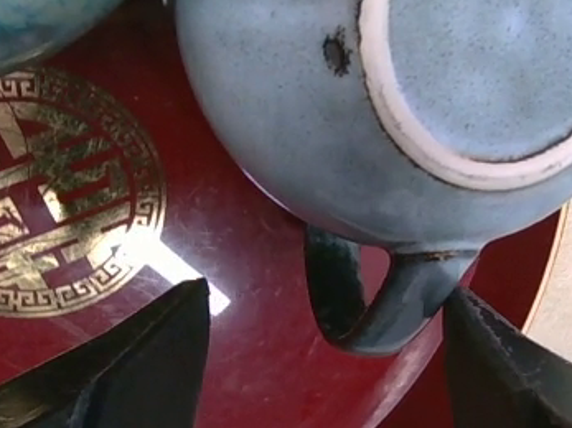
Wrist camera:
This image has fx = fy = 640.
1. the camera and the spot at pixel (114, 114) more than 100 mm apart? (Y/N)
Y.
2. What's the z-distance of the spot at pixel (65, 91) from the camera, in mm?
169 mm.
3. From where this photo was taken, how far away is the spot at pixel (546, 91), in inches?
3.9 in.
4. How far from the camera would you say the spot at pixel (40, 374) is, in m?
0.099 m.
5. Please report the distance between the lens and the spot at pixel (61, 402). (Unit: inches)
3.4 in.
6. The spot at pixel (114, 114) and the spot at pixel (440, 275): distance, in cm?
10.0 cm.
